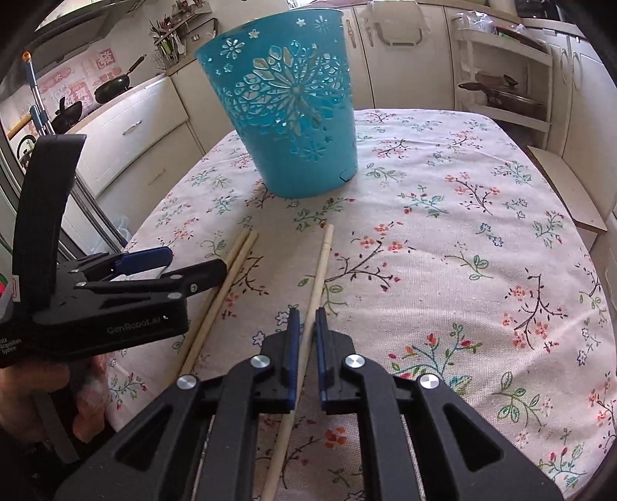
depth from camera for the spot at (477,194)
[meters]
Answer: It's roughly 0.159 meters from the lens.
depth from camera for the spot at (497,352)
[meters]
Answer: It's roughly 0.085 meters from the lens.
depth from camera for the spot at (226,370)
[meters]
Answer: It's roughly 0.119 meters from the lens.
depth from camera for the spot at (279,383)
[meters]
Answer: It's roughly 0.068 meters from the lens.
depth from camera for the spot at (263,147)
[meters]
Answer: It's roughly 0.172 meters from the lens.
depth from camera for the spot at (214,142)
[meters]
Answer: It's roughly 1.268 meters from the lens.
